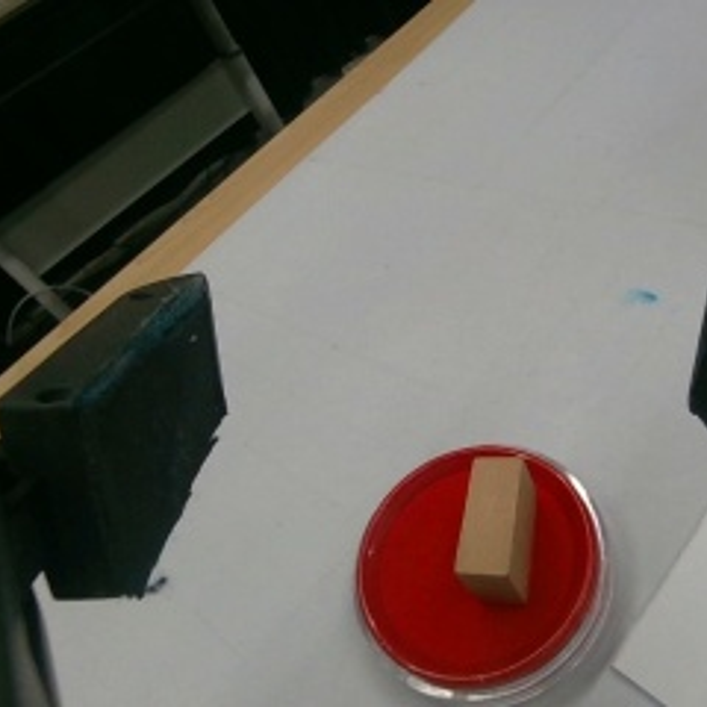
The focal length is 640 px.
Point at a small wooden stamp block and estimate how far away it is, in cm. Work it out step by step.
Pixel: (493, 528)
Opposite edges: (489, 598), (502, 457)
Span in pixels = sqrt((502 - 489)^2 + (598 - 457)^2) = 142 px
Actual span: about 3.9 cm
Distance = focal length * actual span / span in pixels = 640 * 3.9 / 142 = 17.6 cm
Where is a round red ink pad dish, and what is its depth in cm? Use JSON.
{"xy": [413, 605], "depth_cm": 19.2}
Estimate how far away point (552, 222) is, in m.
0.30
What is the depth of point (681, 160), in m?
0.30
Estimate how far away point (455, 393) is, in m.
0.26
